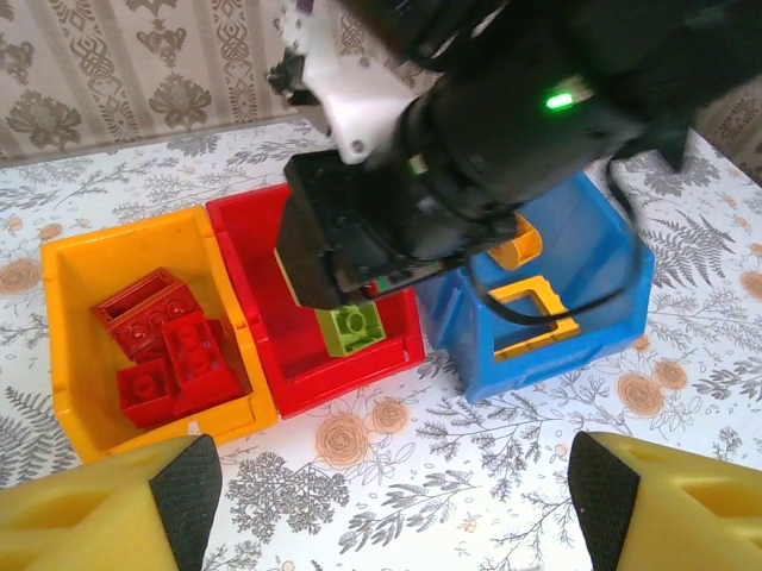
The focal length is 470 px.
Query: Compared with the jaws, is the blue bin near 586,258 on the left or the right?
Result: right
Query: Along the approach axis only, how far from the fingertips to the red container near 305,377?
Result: 8 inches
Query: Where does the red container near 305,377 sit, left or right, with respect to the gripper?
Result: left
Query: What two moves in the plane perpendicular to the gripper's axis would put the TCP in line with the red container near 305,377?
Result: left by 2 inches, then down by 5 inches
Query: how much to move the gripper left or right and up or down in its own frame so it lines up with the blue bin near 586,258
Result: right by 7 inches, then down by 3 inches
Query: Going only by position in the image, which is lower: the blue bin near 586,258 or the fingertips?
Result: the fingertips
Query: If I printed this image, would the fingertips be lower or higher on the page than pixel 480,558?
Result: higher
